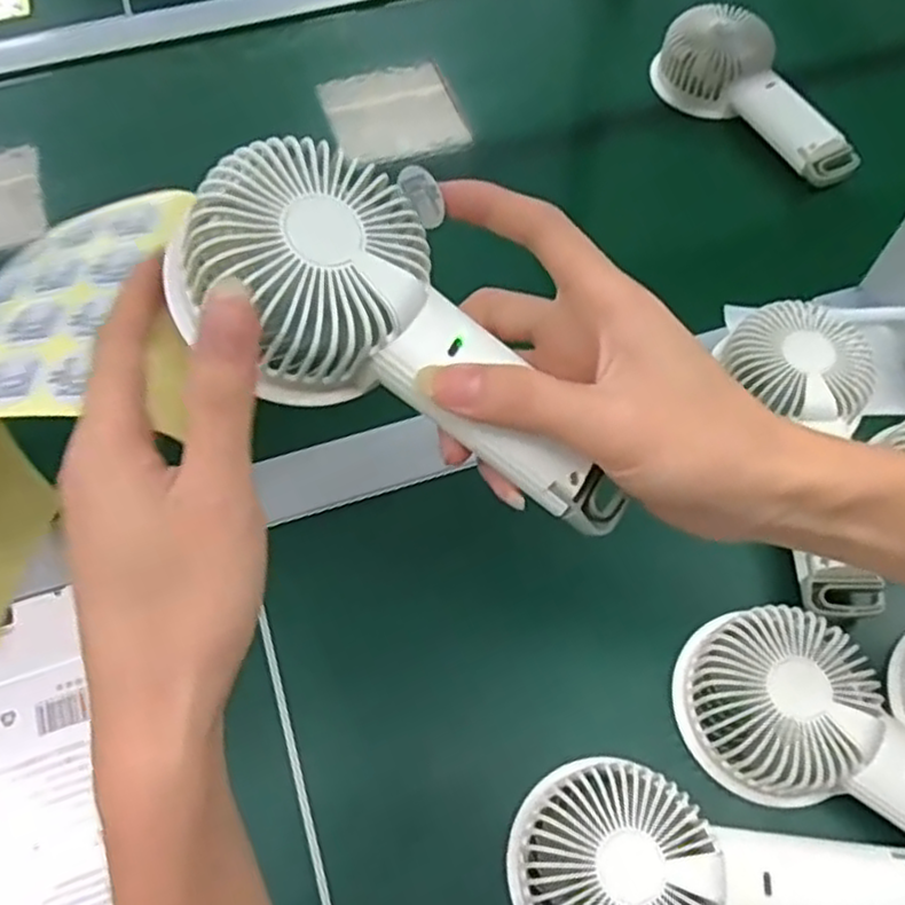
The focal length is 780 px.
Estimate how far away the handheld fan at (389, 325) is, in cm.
27.8
